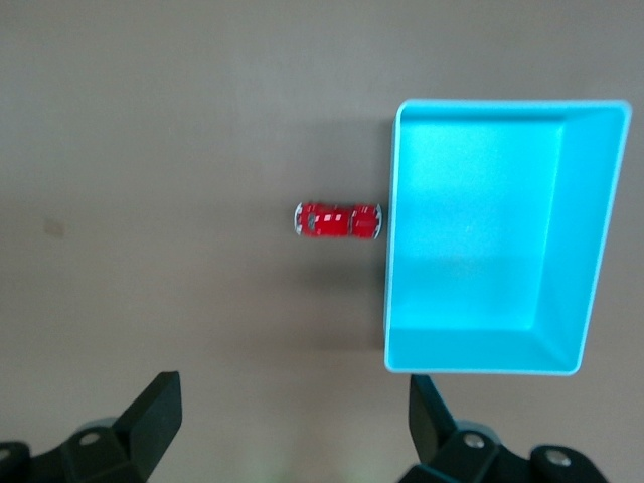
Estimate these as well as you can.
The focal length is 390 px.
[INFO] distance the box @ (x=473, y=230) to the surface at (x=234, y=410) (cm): 46.2
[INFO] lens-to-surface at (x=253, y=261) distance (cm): 56.1
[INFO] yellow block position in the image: Not in view
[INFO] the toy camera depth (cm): 50.5
